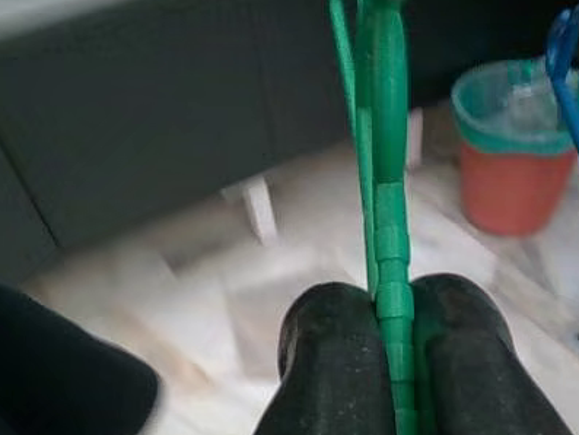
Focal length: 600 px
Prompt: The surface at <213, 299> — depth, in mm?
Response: 1092 millimeters.

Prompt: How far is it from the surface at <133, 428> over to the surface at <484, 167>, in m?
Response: 0.834 meters.

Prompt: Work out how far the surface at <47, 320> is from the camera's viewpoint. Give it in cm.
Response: 33.2 centimeters.

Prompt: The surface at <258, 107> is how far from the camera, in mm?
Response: 949 millimeters.

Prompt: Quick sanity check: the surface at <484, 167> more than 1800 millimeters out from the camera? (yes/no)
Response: No.

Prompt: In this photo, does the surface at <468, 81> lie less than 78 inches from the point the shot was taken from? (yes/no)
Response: Yes.

